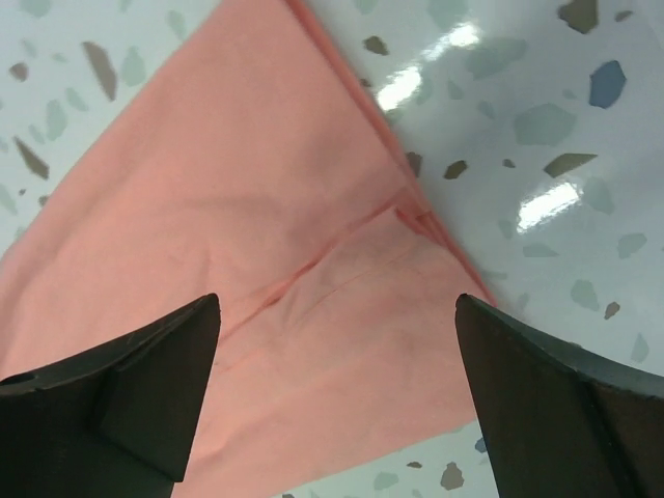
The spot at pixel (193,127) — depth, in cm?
19.2 cm
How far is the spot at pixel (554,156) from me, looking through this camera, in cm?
16.0 cm
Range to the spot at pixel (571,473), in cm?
7.5 cm
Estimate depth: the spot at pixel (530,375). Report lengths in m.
0.091 m
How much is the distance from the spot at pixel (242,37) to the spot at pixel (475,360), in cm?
15.7 cm
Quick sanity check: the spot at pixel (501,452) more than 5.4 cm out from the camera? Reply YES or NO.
YES
